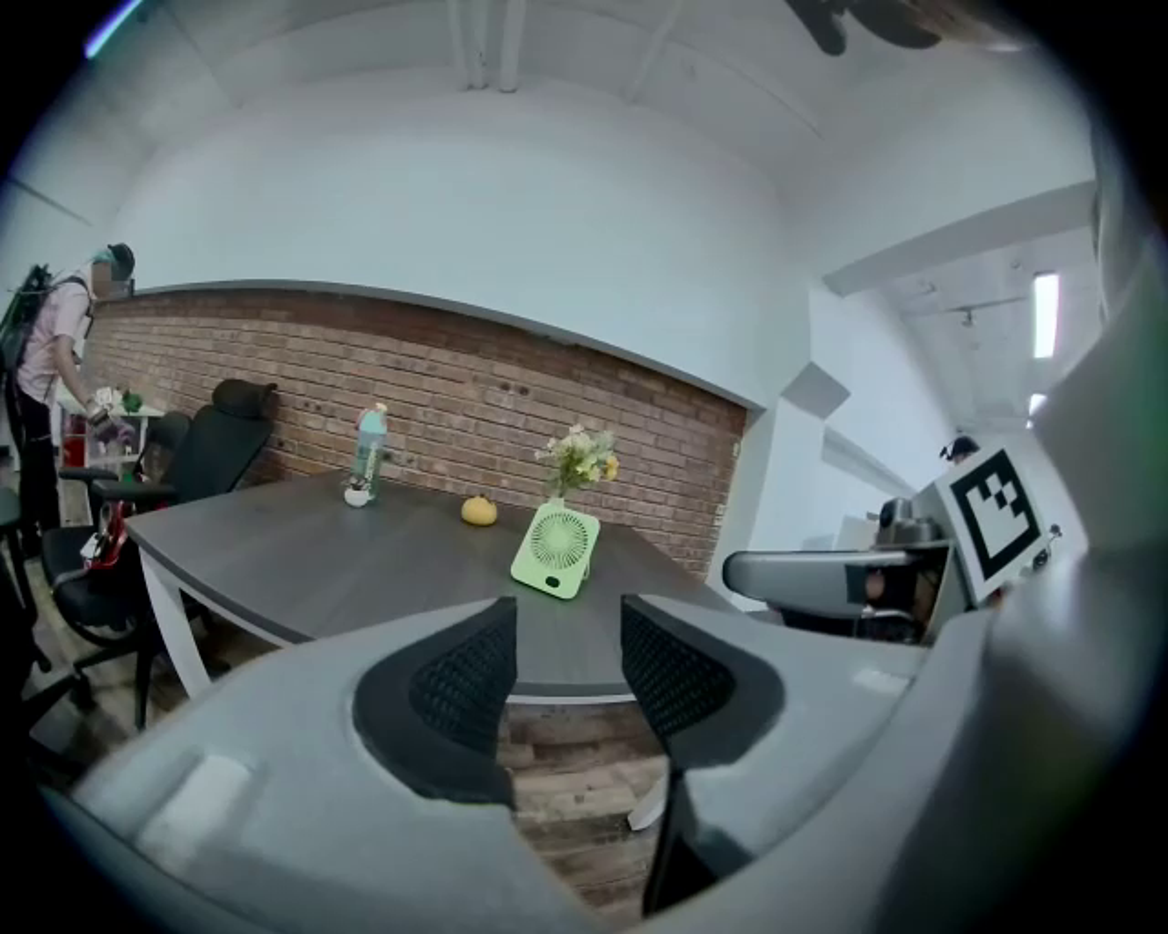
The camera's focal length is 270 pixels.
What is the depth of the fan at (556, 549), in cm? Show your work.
Actual span ≈ 13.3 cm
Opposite edges: (525, 536), (588, 562)
Apparent span = √((588 - 525)² + (562 - 536)²) = 68 px
Depth = focal length × actual span / apparent span = 270 × 13.3 / 68 = 52.8 cm
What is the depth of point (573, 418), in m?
1.086
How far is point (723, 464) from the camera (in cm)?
127.9
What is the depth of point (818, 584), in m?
0.117
